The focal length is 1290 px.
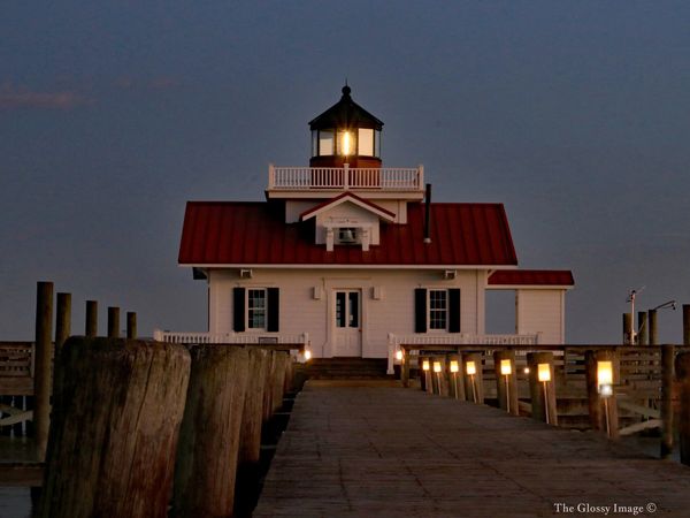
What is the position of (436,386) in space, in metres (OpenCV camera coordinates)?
(1.94, 2.69, 27.39)

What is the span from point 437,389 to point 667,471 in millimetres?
19013

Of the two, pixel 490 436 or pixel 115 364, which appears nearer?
pixel 115 364

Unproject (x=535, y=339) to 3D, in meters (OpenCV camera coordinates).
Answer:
(5.78, 2.43, 39.25)

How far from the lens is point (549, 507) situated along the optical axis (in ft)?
22.5

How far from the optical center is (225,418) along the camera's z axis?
7.53 meters

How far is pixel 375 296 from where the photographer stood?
40281 mm

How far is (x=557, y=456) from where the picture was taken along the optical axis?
970 cm

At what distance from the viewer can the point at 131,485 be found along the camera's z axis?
4.46 m

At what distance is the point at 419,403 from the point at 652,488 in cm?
1181

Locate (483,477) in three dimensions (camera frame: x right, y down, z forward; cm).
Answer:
(89, 141, 834)

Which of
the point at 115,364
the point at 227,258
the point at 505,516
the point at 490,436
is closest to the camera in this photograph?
the point at 115,364

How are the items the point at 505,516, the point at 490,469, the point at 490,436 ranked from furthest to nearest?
the point at 490,436
the point at 490,469
the point at 505,516

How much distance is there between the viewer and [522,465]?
909cm

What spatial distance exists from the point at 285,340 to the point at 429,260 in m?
5.06

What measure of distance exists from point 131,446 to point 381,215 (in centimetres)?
3625

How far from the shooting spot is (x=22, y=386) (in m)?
29.8

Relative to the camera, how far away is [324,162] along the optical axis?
1715 inches

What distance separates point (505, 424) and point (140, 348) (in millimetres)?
9782

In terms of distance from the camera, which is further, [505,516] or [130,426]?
[505,516]

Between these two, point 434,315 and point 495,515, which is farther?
point 434,315

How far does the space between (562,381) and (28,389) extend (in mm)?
12464

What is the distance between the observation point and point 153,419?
450cm
